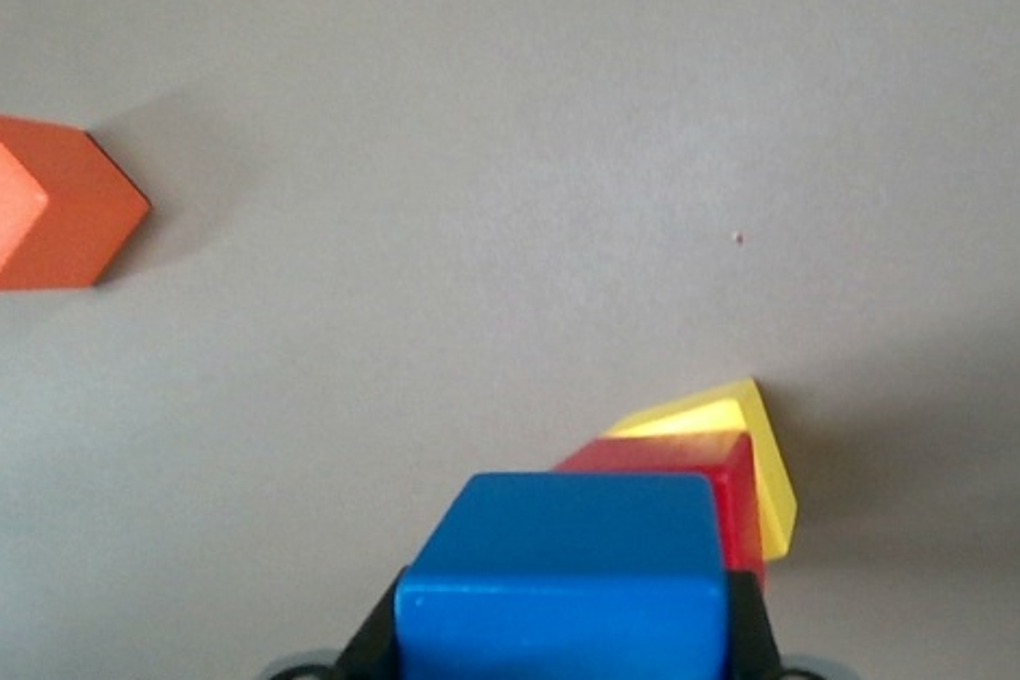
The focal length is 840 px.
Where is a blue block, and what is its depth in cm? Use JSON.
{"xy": [561, 605], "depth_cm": 12.6}
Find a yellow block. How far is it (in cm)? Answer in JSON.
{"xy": [730, 406], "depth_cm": 26.3}
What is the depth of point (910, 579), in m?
0.287
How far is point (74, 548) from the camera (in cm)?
37.5
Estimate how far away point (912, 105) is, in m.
0.278
